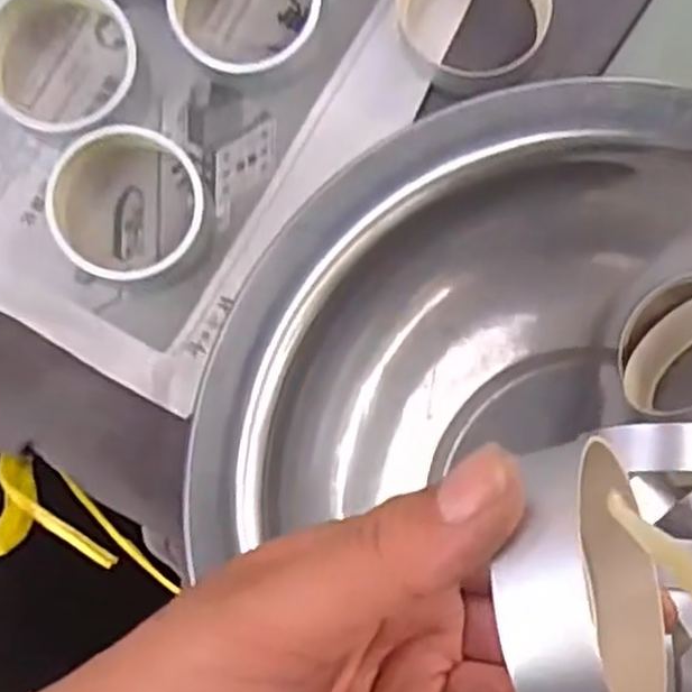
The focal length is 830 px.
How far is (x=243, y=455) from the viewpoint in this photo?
32.3 cm

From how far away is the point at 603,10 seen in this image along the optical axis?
40.5cm

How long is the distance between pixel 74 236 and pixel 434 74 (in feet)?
0.563

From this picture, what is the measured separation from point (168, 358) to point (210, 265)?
45mm

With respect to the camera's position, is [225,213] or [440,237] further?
[225,213]

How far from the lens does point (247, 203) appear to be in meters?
0.401

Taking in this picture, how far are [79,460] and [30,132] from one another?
5.56 inches

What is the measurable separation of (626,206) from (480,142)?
6.4 cm

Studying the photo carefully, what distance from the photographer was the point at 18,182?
1.366 feet

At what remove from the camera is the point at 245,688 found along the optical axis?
16.4 cm

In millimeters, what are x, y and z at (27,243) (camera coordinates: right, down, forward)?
(-132, -37, 409)

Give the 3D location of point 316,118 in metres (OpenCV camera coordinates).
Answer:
(-0.008, -0.093, 0.405)

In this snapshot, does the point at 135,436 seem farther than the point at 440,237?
Yes

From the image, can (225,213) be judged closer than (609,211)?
No

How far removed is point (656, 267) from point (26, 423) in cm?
28.8

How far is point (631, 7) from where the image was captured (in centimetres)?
40.4

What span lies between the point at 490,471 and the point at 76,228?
302 millimetres

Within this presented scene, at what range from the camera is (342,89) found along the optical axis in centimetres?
40.5

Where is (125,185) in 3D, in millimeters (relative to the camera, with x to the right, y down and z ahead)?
(-91, -62, 411)

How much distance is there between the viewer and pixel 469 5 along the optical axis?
407 millimetres

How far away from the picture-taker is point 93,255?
40.3 cm
